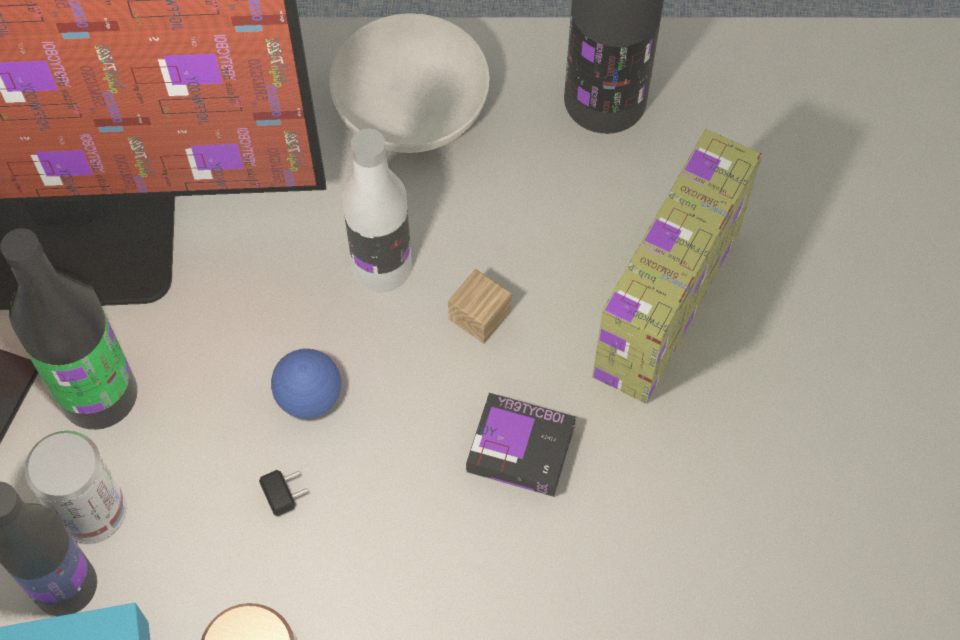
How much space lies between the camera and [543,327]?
1609 millimetres

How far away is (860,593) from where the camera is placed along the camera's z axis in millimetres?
1491

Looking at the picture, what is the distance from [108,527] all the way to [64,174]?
0.336 meters

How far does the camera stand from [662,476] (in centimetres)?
154.0

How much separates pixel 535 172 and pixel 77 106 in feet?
1.581

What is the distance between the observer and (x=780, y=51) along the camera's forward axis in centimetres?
175.3

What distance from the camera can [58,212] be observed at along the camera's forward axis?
1.627 metres

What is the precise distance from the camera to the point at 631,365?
151.7cm

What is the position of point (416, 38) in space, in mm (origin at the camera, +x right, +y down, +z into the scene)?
(-67, -299, 1729)

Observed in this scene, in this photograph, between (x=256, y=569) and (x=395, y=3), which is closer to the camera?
(x=256, y=569)

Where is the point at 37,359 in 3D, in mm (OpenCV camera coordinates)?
(-387, 35, 1425)

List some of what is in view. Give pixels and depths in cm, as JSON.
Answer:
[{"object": "plug", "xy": [279, 491], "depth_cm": 151.5}, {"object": "bottle", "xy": [68, 337], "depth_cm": 139.2}]

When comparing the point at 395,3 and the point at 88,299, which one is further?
the point at 395,3

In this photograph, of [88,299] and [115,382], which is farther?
[115,382]

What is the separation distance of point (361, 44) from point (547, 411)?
0.455 metres

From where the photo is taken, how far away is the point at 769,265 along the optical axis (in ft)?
5.377

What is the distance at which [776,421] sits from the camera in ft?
5.134

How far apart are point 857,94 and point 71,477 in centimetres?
90.1
